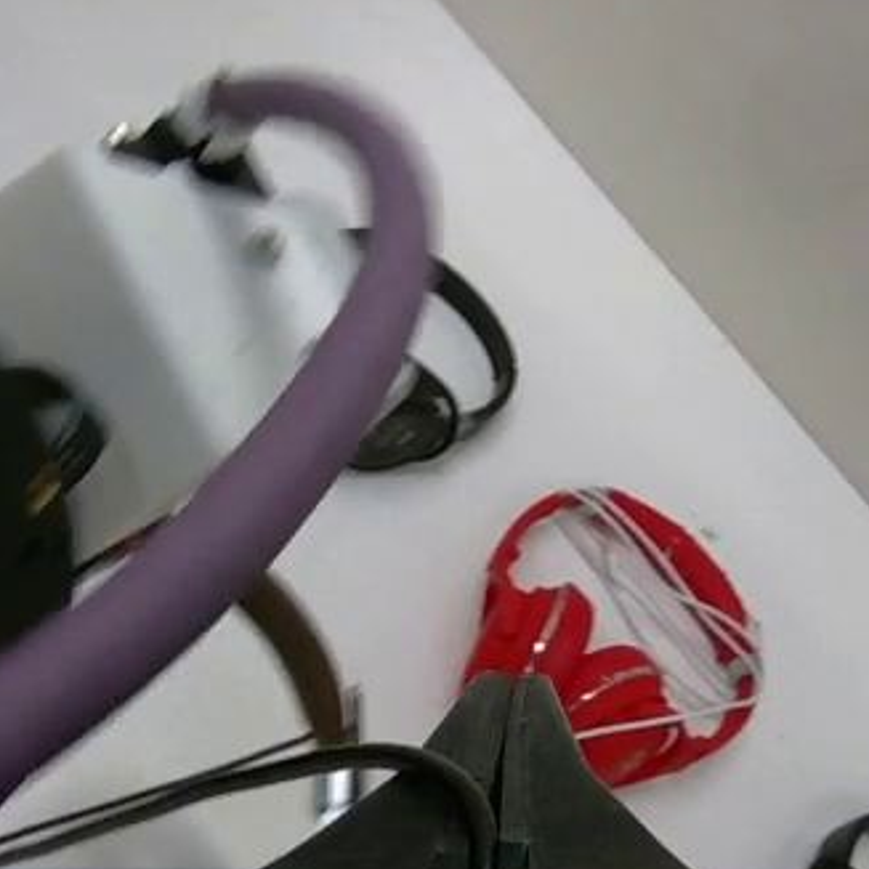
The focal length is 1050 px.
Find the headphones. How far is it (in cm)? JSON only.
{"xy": [631, 708], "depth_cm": 52.8}
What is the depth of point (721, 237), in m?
0.751
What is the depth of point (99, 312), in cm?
16.0
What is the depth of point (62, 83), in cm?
62.4
